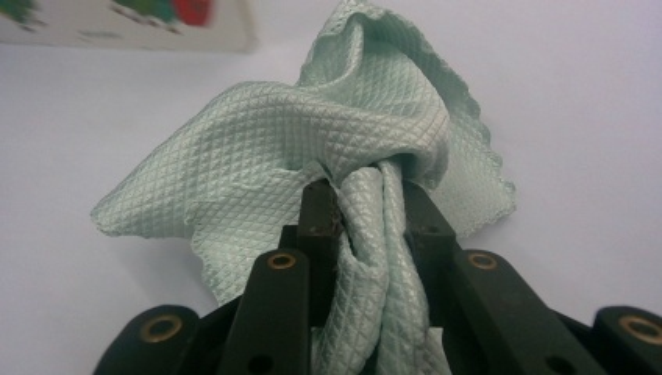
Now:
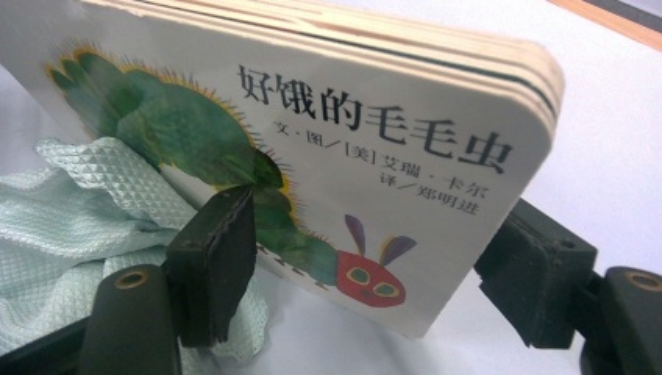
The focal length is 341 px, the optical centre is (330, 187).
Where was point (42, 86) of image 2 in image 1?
out of view
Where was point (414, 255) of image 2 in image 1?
out of view
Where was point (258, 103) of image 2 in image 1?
out of view
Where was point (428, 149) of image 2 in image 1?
out of view
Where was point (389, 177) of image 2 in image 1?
out of view
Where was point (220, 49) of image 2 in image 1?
out of view
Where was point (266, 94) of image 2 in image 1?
out of view
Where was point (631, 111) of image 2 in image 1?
out of view
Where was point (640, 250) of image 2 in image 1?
out of view
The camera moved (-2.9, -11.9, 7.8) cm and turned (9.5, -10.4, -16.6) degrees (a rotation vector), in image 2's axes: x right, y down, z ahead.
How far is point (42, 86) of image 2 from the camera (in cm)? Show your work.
In image 1: out of view, so can't triangulate
Estimated depth: about 12.3 cm
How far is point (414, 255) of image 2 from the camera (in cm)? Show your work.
In image 1: out of view, so can't triangulate
Estimated depth: about 7.8 cm
